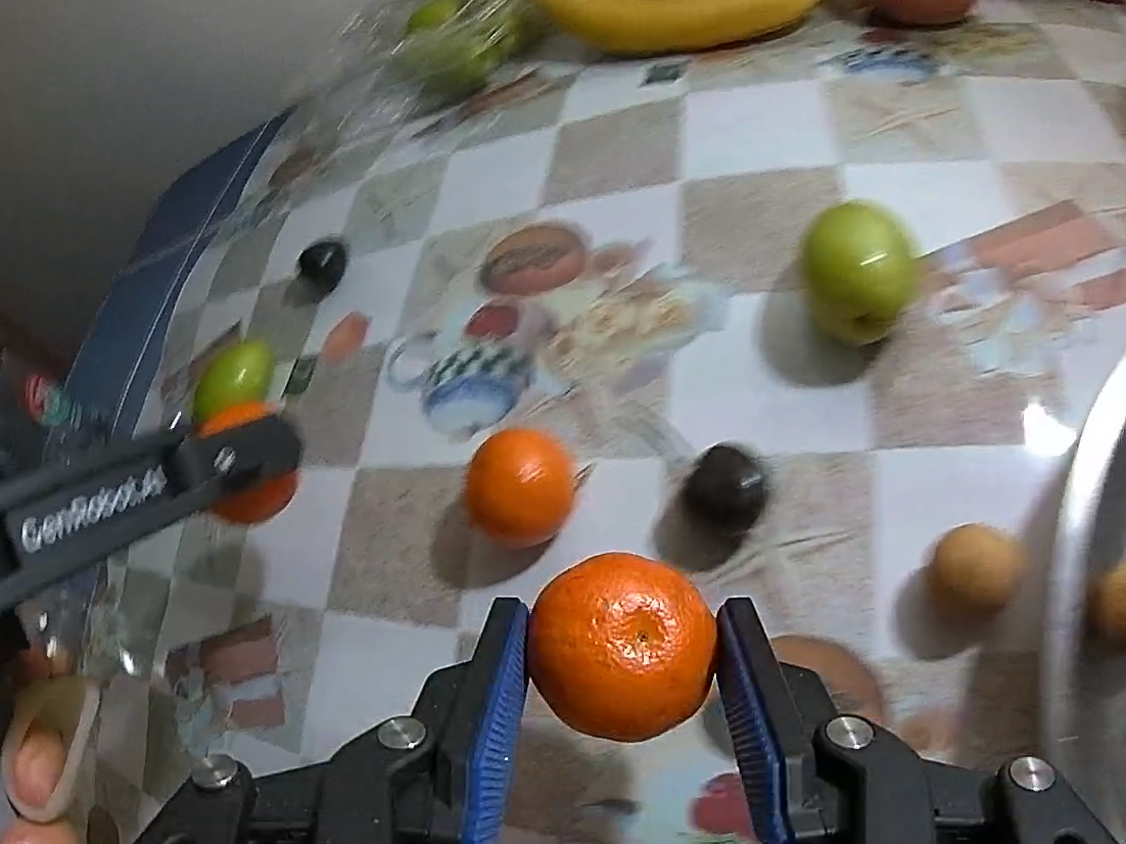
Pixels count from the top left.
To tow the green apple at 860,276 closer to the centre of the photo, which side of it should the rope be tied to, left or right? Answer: Left
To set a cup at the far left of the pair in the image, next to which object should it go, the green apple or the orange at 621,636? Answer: The orange
